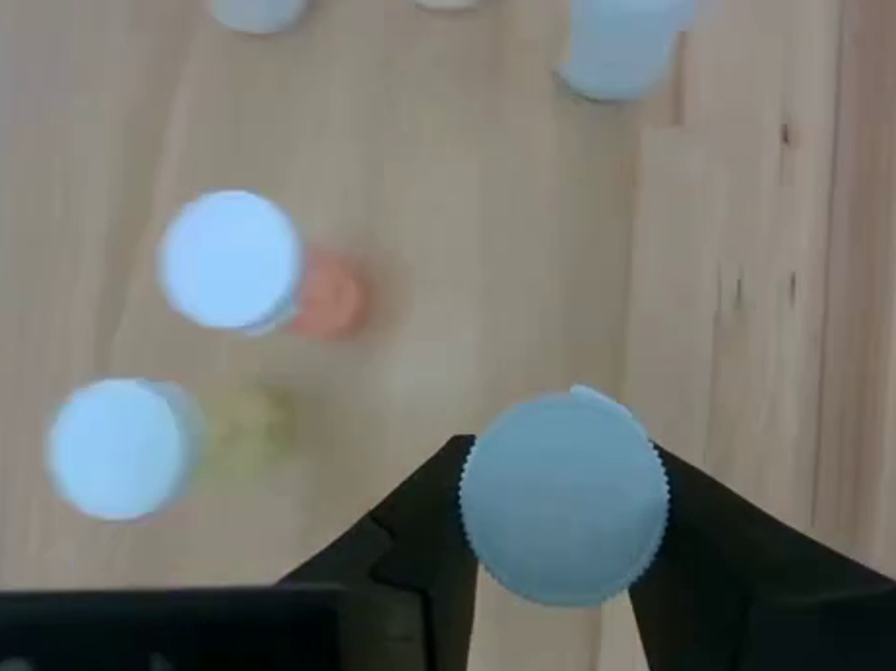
<question>Distance of the pale-blue bottle from the lens? Roughly is fine.</question>
<answer>8 cm</answer>
<question>Does the pale-blue bottle measure less than 5.9 cm from side to side? Yes or no?</question>
<answer>yes</answer>
